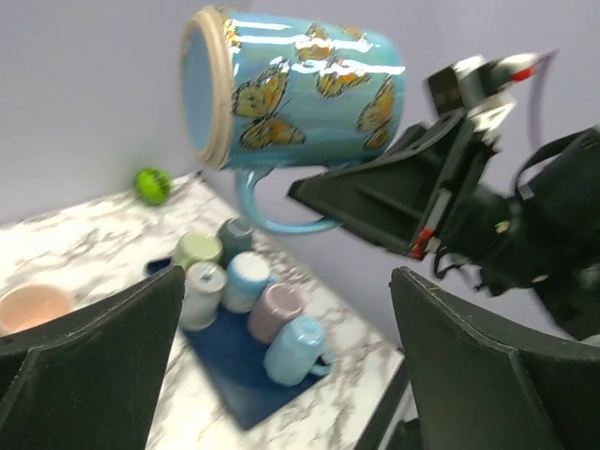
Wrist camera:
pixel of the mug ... <300, 89>
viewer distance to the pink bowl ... 51.7 centimetres.
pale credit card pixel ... Not in the image.
